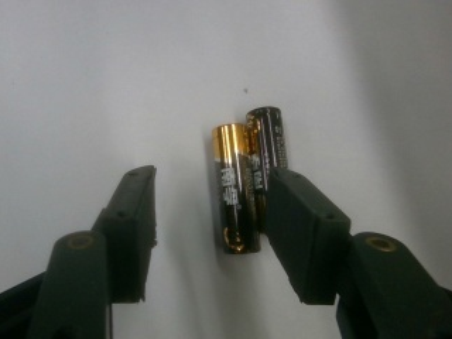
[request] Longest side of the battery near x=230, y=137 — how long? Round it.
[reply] It measures roughly 0.05 meters.
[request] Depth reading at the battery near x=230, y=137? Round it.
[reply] Roughly 0.11 meters from the viewpoint.
